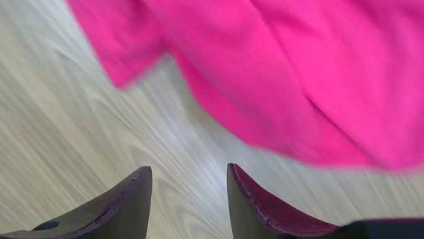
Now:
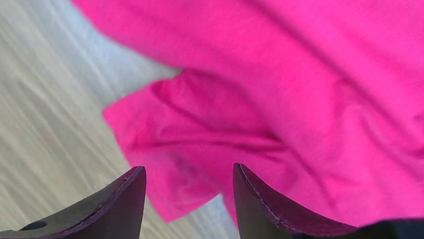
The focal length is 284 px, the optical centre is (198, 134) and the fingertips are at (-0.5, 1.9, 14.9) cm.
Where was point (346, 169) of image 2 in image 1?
[301, 9]
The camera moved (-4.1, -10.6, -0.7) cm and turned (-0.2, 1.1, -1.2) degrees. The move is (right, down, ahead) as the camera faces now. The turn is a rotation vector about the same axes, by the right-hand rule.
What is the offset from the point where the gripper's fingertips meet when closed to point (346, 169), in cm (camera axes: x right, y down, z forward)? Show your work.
Same point in image 1: (301, 9)
Lens distortion: small
Corrected for the turn = (301, 9) rotated by (0.2, -1.1, 1.2) degrees = (298, 11)
Parallax in y = 11 − 169 = -158 px
Pixels from centre = 11 − 134 = -123 px
Depth = (focal length × move down − pixels from centre × move ahead) / parallax = (284 × (-10.6) − (-123) × (-0.7)) / (-158) = (-3010.4 − 86.1) / (-158) = -3096.5 / (-158) = 19.6 cm
Right of the camera = (x − centre x) × depth / focal length = (346 − 198) × 19.6 / 284 = 10.2 cm
Down from the camera = (y − centre y) × depth / focal length = (169 − 134) × 19.6 / 284 = 2.4 cm
From the fingertips = (right, down, depth) − fingertips = (10.2, 2.4, 19.6) − (-0.5, 1.9, 14.9) = (10.7, 0.5, 4.7) cm
If I closed now, would that point be between the fingertips? no
